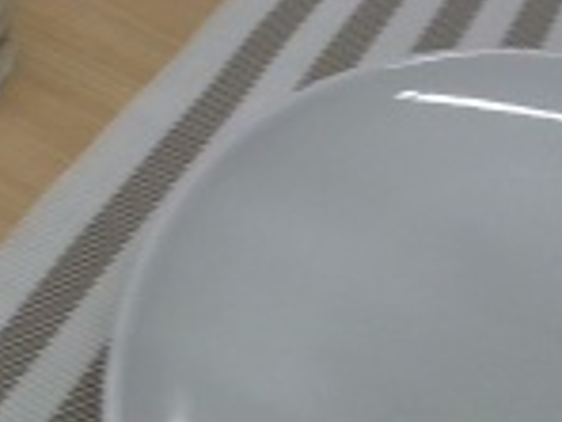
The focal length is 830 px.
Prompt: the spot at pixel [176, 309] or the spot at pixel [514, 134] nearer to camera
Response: the spot at pixel [176, 309]

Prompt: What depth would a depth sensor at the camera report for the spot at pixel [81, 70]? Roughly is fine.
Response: about 24cm

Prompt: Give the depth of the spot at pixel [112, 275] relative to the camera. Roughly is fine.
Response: about 20cm

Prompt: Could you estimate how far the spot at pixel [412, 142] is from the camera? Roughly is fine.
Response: about 22cm

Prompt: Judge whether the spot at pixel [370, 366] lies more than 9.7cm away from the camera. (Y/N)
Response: Y

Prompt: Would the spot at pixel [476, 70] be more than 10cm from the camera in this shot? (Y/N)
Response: Y

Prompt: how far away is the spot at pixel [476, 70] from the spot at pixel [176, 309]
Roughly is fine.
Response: about 11cm

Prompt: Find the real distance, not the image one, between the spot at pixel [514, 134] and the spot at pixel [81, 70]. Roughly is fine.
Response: about 12cm

